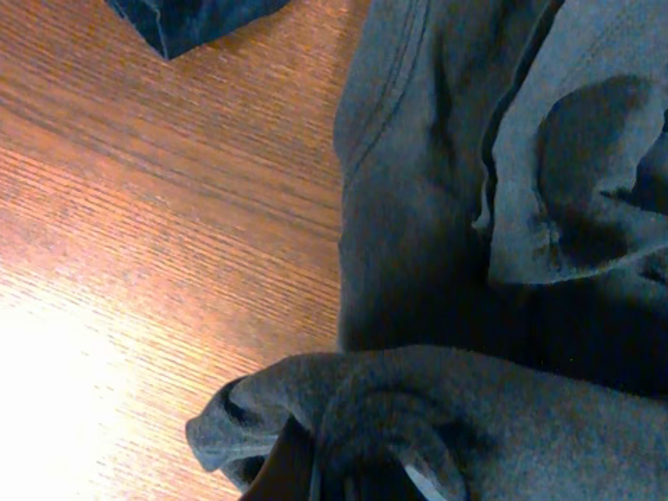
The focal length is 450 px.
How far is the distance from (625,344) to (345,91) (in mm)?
150

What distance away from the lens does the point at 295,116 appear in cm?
18.5

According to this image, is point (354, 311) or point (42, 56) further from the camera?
point (42, 56)

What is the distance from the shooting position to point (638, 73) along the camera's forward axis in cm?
16.3

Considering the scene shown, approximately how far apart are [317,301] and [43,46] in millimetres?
156

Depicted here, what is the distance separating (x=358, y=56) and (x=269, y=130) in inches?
1.80

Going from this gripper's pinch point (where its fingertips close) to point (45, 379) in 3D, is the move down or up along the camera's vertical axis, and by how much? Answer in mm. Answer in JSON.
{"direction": "down", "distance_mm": 20}

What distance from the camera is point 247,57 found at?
7.29 inches

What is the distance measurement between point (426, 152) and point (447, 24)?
5.2cm

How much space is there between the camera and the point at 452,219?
172 millimetres

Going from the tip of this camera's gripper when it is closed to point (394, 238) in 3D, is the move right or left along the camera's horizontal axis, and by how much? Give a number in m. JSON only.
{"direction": "right", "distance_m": 0.023}

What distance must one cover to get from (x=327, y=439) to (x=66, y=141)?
6.98 inches

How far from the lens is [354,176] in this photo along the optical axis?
17.3 cm

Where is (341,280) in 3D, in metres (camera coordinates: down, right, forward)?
(0.011, 0.003, 0.171)

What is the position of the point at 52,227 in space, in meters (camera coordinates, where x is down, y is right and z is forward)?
(-0.010, -0.118, 0.188)

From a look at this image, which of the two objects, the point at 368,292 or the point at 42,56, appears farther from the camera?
the point at 42,56

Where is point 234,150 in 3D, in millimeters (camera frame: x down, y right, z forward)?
(-41, -41, 186)

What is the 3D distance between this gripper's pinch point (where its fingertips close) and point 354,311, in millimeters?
73

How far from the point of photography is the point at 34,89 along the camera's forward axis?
0.616ft

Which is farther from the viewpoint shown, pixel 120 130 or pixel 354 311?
pixel 120 130

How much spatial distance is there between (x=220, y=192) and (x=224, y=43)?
6.1 centimetres

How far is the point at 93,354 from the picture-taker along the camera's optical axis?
0.189 m

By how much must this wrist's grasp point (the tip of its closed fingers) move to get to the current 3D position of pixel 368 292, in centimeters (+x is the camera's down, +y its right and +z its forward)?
(-1.8, 1.3, 7.2)

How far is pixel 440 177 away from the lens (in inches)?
6.74

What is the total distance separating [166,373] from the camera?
188 millimetres
